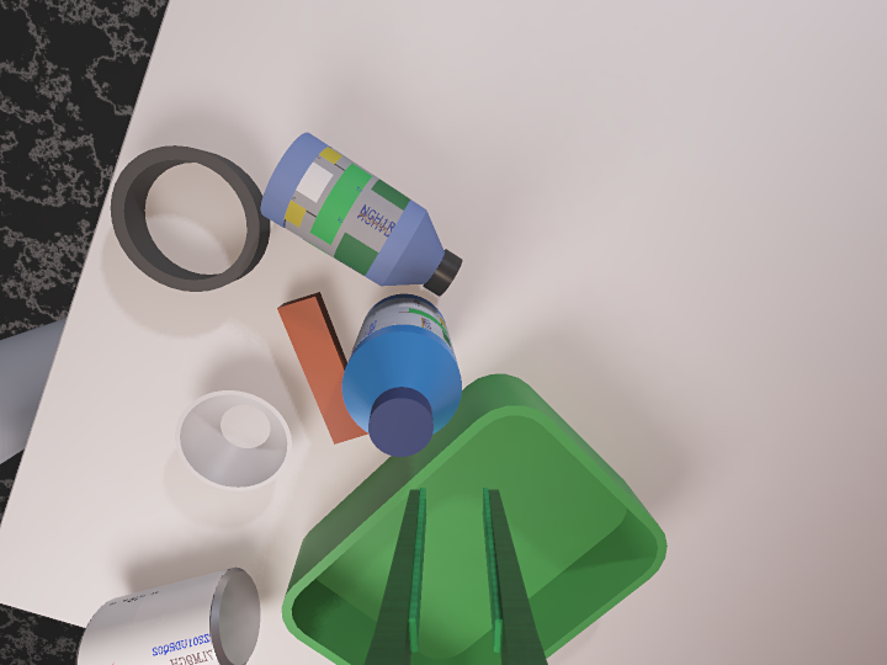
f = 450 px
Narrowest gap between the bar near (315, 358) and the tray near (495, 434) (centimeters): 3
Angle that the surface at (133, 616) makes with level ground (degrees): 73
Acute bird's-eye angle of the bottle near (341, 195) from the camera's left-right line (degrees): 33
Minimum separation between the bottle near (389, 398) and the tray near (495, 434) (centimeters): 3
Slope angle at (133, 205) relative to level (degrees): 90
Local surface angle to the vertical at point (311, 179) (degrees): 74
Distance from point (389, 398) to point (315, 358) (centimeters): 14
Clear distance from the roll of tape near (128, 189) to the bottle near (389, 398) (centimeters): 8
